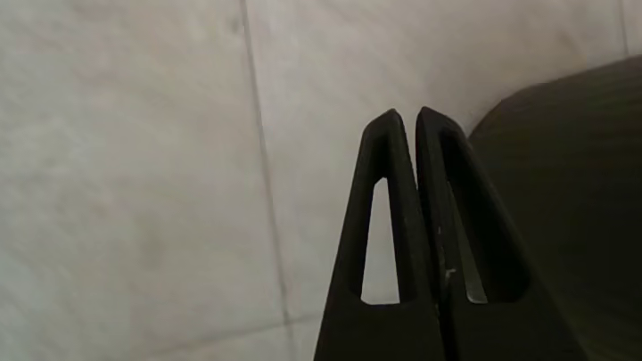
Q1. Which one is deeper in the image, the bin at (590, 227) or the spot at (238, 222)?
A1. spot at (238, 222)

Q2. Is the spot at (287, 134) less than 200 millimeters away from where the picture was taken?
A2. no

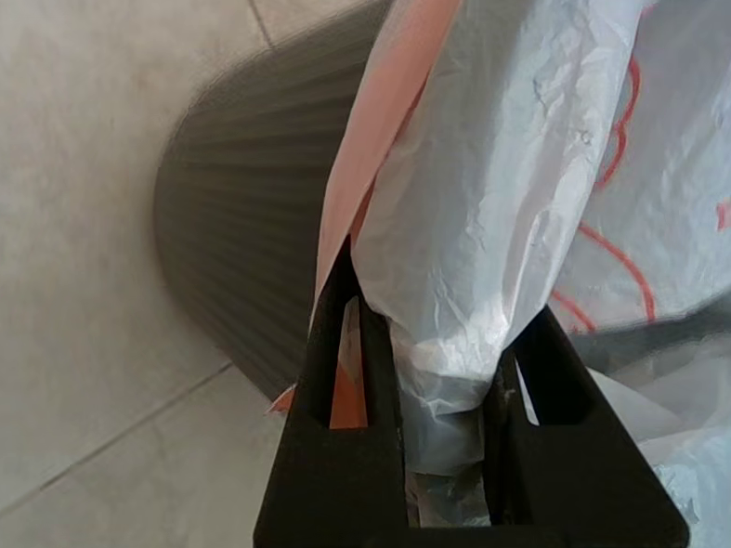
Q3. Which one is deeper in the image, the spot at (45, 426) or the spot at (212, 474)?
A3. spot at (212, 474)

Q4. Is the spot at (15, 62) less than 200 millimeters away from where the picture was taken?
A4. no

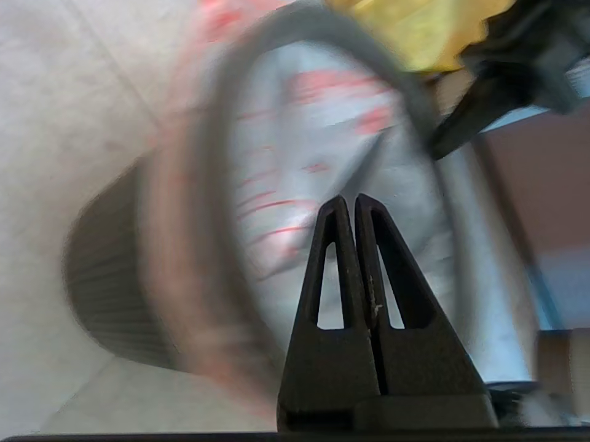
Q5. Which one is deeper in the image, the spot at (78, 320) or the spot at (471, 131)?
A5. spot at (78, 320)

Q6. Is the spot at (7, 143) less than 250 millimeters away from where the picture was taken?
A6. no

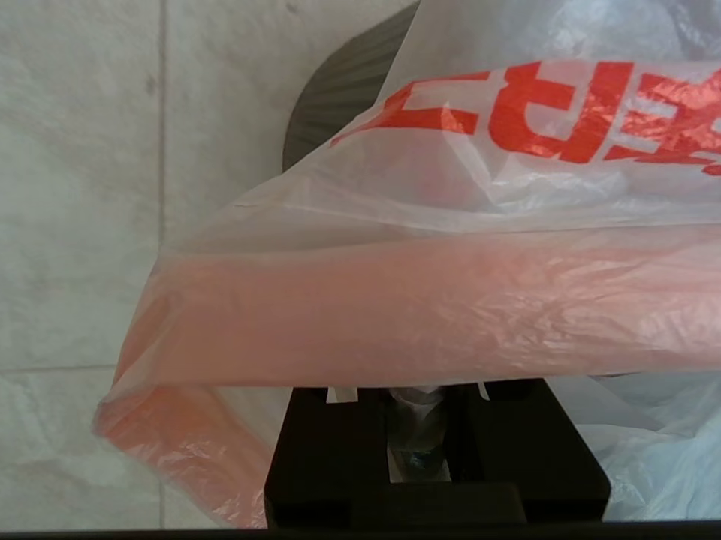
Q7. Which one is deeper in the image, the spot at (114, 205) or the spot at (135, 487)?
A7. spot at (135, 487)

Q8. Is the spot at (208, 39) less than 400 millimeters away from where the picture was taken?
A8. yes

